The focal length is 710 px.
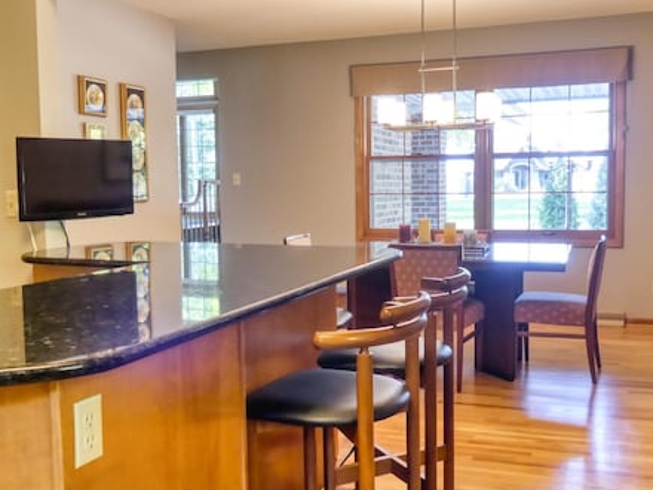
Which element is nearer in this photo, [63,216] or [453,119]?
[63,216]

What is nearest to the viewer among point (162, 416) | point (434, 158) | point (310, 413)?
point (162, 416)

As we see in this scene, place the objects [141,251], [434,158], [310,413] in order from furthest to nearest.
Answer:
[434,158], [141,251], [310,413]

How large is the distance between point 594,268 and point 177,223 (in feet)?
10.7

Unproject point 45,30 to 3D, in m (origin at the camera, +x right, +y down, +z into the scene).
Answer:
(-1.40, -1.07, 3.57)

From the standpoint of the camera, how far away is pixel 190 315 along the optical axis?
1489mm

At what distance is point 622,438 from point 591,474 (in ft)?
1.61

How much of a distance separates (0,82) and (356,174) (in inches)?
143

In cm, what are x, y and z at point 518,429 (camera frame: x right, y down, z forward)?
(94, 90, 345)

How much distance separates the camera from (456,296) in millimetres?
2387

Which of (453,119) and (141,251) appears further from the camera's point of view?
(453,119)

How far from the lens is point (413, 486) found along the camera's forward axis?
2.00 m

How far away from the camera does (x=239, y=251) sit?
9.91ft

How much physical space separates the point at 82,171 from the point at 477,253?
7.60 ft

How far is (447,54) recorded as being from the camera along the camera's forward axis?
628 centimetres

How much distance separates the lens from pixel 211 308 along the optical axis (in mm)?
1586

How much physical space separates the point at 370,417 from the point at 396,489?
1.24 metres

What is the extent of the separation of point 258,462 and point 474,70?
4833 millimetres

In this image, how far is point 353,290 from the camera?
3712 millimetres

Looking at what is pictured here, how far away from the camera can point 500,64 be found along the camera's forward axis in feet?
19.9

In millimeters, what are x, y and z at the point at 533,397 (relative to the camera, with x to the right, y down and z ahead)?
(1169, 859, 3972)

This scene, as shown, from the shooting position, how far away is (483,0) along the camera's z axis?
5220mm

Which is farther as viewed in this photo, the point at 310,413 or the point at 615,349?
the point at 615,349
